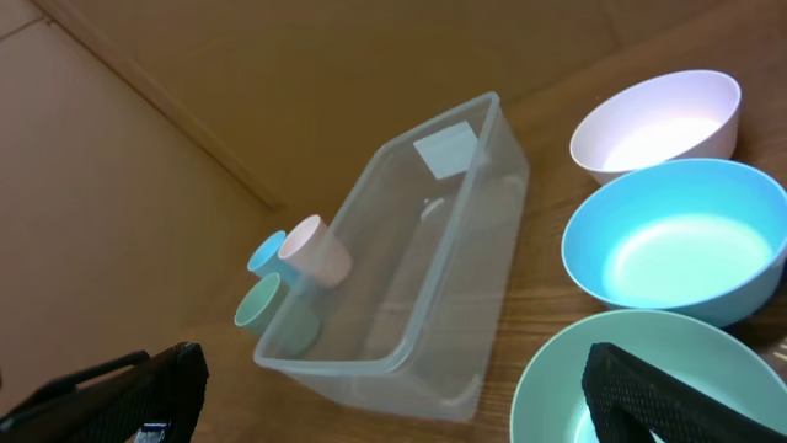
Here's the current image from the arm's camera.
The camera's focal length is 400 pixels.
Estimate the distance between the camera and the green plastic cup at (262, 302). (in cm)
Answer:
Approximately 51.5 centimeters.
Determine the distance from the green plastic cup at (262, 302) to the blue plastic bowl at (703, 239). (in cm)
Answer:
Approximately 46.1 centimeters.
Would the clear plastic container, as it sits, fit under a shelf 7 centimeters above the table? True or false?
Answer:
False.
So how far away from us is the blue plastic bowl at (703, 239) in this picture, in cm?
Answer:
Approximately 26.9 centimeters.
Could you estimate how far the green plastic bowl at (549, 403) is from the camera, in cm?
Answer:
Approximately 22.8 centimeters.
